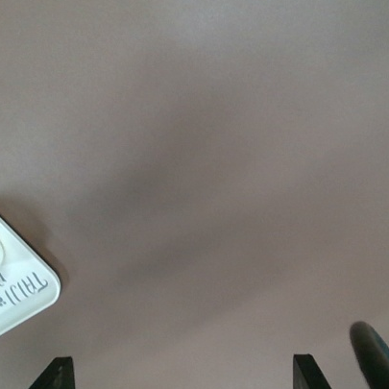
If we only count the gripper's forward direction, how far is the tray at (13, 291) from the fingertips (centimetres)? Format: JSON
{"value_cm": 28.5}

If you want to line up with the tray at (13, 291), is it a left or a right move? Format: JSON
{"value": "left"}

